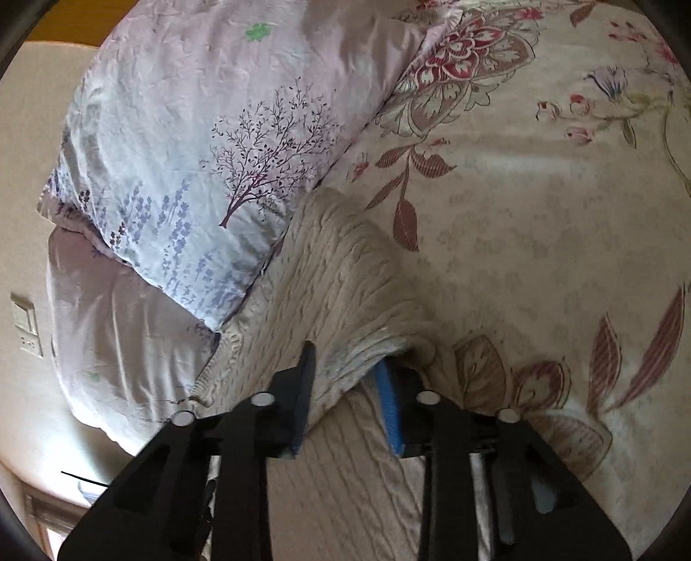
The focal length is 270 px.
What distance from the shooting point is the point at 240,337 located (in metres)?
0.268

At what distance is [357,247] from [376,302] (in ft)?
0.123

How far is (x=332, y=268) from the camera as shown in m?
0.148

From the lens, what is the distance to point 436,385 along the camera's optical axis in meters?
0.095

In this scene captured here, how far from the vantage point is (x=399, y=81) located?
18.4 cm

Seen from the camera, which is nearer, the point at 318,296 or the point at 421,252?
the point at 421,252

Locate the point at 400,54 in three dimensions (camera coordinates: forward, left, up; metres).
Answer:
(0.166, -0.048, 0.194)

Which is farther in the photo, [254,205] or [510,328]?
[254,205]

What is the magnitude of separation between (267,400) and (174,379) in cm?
34.1

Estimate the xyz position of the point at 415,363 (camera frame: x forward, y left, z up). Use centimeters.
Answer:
(9.9, -2.8, -3.2)

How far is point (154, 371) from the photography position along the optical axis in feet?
0.969

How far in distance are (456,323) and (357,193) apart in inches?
4.91

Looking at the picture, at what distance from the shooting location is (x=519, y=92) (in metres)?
0.100

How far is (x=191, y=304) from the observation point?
0.266m

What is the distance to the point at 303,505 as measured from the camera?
0.414 feet

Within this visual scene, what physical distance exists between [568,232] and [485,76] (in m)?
0.127

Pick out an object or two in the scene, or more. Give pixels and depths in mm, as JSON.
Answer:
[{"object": "folded knit", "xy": [344, 302], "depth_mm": 130}, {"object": "floral bedspread", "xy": [539, 242], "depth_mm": 84}]

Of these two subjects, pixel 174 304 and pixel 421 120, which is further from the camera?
pixel 174 304
